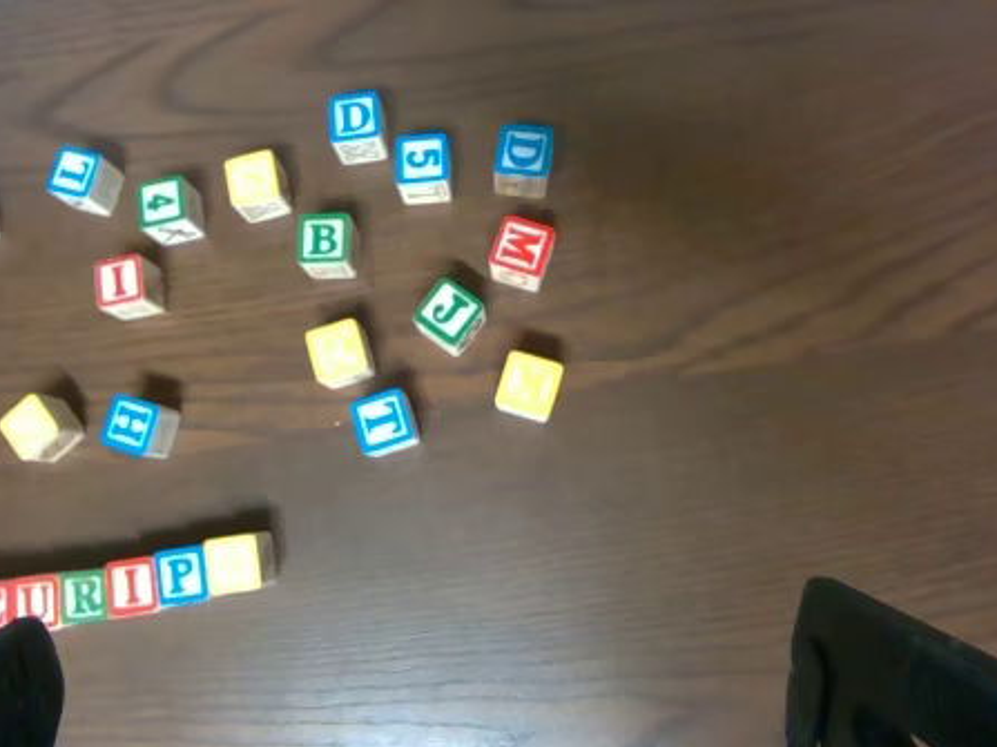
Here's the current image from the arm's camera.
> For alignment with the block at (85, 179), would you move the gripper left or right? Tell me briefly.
From the hand's current position, the block at (85, 179) is to the left.
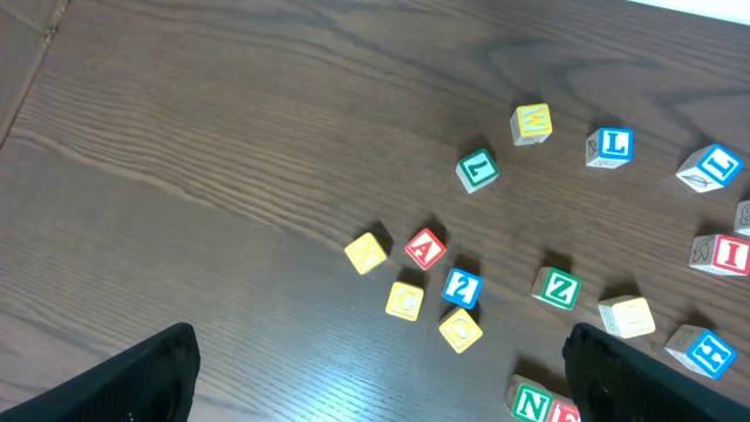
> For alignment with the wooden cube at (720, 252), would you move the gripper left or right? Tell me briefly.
From the hand's current position, the wooden cube at (720, 252) is to the right.
